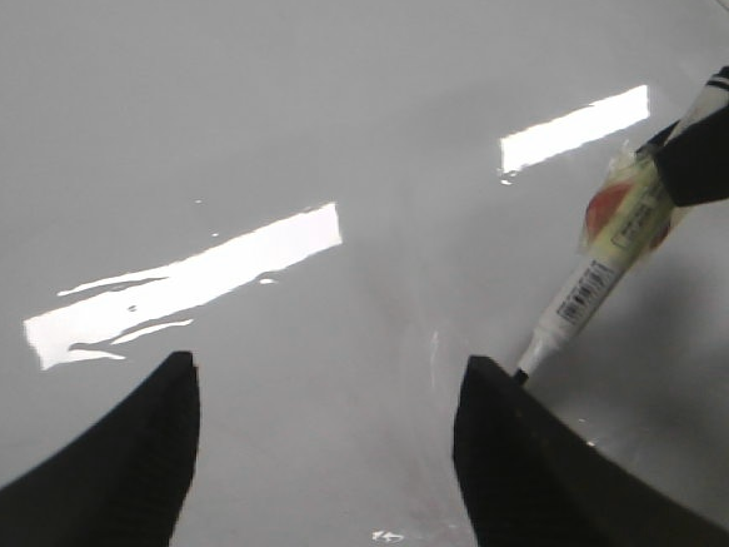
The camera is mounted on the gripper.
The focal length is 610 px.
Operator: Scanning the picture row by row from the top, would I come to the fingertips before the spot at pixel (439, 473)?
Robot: Yes.
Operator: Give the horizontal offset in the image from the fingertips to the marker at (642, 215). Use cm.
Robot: Approximately 11.0 cm to the right.
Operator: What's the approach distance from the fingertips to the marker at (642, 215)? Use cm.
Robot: 10.3 cm ahead.
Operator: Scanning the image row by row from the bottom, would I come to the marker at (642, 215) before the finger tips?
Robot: No.
